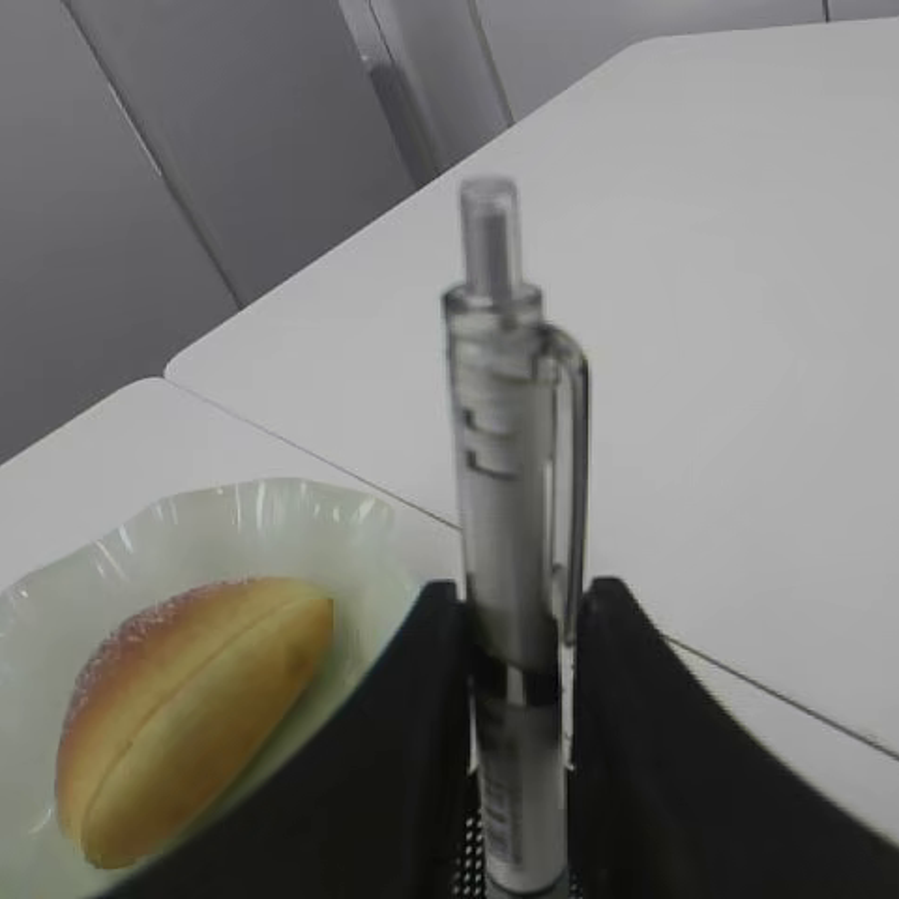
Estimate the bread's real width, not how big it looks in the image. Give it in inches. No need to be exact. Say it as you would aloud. three inches
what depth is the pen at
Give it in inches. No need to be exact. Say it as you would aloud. four inches
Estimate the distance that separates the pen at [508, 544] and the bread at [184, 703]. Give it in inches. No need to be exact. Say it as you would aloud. ten inches
